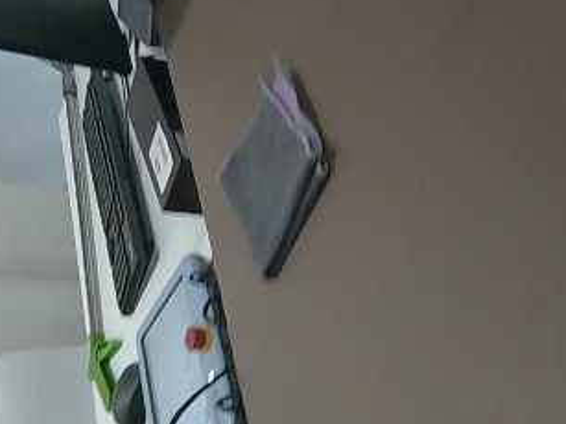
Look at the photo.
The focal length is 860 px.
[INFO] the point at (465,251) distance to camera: 18.9 in
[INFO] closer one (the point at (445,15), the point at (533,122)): the point at (533,122)
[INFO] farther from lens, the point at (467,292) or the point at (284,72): the point at (284,72)
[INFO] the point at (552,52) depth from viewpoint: 17.3 in
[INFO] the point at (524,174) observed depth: 17.6 in
